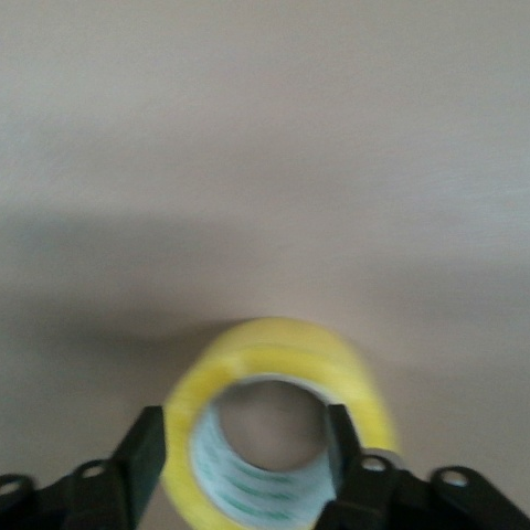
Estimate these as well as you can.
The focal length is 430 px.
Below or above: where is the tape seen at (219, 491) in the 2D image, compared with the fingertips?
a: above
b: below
b
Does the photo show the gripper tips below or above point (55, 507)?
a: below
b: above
b
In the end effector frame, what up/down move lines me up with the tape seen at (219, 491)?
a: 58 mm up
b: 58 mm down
b
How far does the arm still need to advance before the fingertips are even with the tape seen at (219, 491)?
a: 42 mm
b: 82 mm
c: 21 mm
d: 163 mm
a
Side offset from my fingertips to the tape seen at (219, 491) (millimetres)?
16 mm left
